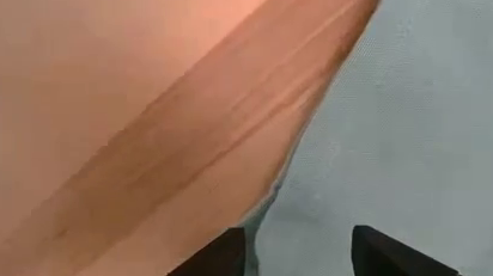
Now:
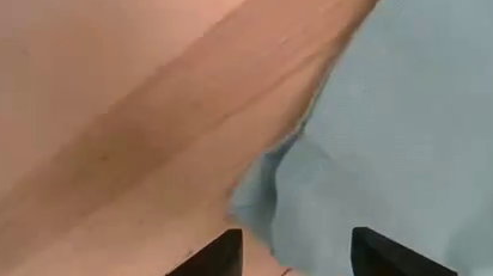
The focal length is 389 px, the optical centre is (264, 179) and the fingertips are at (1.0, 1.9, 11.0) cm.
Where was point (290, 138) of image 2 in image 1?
[264, 203]
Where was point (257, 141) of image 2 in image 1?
[234, 201]
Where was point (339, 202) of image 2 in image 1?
[327, 260]
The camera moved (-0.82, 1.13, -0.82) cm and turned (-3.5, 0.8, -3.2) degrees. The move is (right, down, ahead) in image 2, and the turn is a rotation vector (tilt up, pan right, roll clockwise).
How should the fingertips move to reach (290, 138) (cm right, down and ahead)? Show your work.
Same point in image 1: (264, 203)
Lens distortion: small
With the camera's turn undone = (264, 203) rotated by (3.5, -0.8, 3.2) degrees = (258, 179)
Parallax in y = 179 - 138 = 41 px
Pixels from centre = 179 - 179 = 0 px
Depth = (focal length * move down - pixels from centre * move ahead) / parallax = (389 * 1.13 - 0 * (-0.82)) / 41 = (439.57 - 0) / 41 = 439.57 / 41 = 10.7 cm
Right of the camera = (x - centre x) * depth / focal length = (290 - 264) * 10.7 / 389 = 0.7 cm
Down from the camera = (y - centre y) * depth / focal length = (138 - 179) * 10.7 / 389 = -1.1 cm
Offset = (right, down, depth) - fingertips = (0.7, -1.1, 10.7) - (1.0, 1.9, 11.0) = (-0.3, -3.0, -0.3) cm
Between the fingers? no
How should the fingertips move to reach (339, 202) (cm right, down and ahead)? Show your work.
Same point in image 1: (327, 260)
Lens distortion: small
With the camera's turn undone = (327, 260) rotated by (3.5, -0.8, 3.2) degrees = (317, 239)
Parallax in y = 239 - 202 = 37 px
Pixels from centre = 239 - 179 = 60 px
Depth = (focal length * move down - pixels from centre * move ahead) / parallax = (389 * 1.13 - 60 * (-0.82)) / 37 = (439.57 - (-49.2)) / 37 = 488.77 / 37 = 13.2 cm
Right of the camera = (x - centre x) * depth / focal length = (339 - 264) * 13.2 / 389 = 2.5 cm
Down from the camera = (y - centre y) * depth / focal length = (202 - 179) * 13.2 / 389 = 0.8 cm
Offset = (right, down, depth) - fingertips = (2.5, 0.8, 13.2) - (1.0, 1.9, 11.0) = (1.5, -1.1, 2.2) cm
Between the fingers? no
